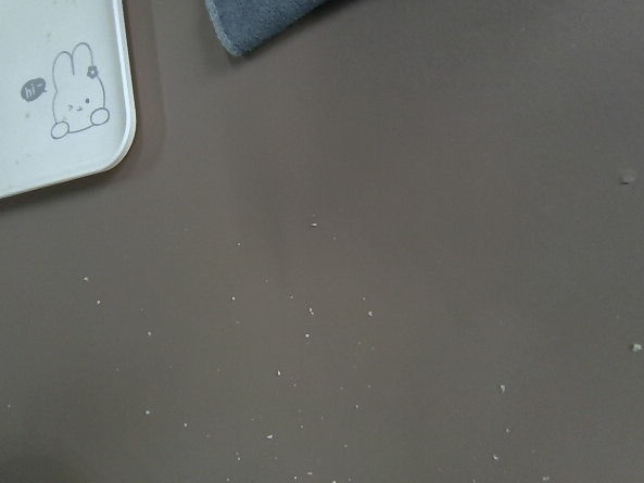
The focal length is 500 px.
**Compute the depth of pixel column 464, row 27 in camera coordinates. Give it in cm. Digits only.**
25.9

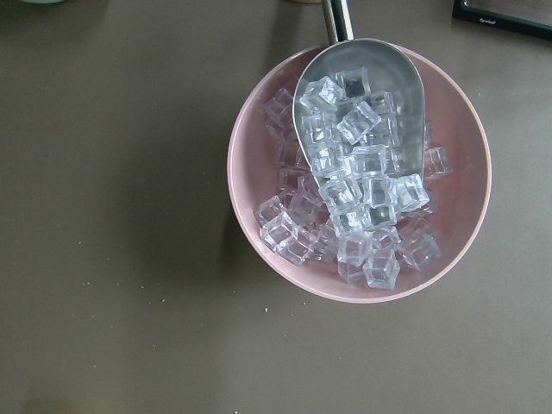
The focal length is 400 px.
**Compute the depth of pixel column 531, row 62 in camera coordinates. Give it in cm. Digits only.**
40.9

